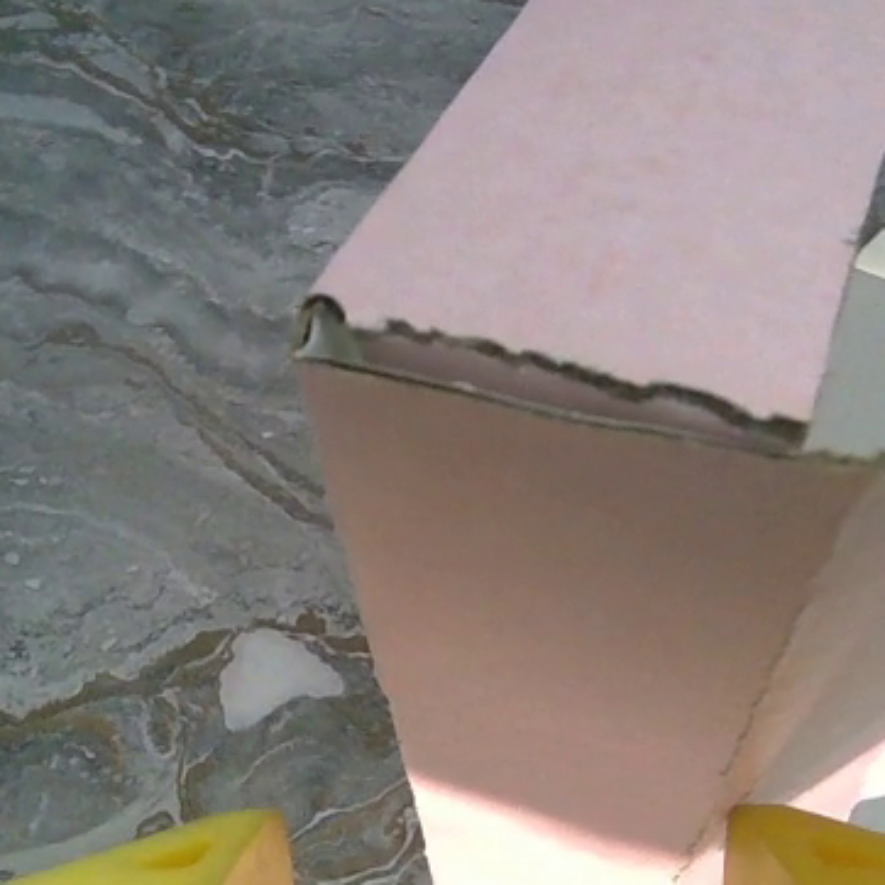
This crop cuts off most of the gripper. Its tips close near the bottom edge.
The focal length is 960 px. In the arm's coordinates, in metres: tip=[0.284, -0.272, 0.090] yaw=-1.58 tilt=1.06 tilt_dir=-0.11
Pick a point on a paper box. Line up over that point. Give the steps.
Paper box: at (651, 619)
Where the gripper would land: (504, 861)
Offset right in the image ≈ 0.002 m
Offset up in the image ≈ 0.004 m
Image right, in the arm's axes = (cos(yaw), sin(yaw)) = (cos(-1.58), sin(-1.58)) = (-0.009, -1.000)
Image up, in the arm's axes = (-sin(yaw), cos(yaw)) = (1.000, -0.009)
Move = offset right × image right + offset up × image up = 0.002 × (-0.009, -1.000) + 0.004 × (1.000, -0.009) = (0.004, -0.002) m
New position = tip + move = (0.284, -0.272) + (0.004, -0.002) = (0.288, -0.274) m
Distance to move = √(0.004² + (-0.002)²) = 0.004 m
Lined up before the move (within 0.02 m)? 0.004 < 0.02, so yes
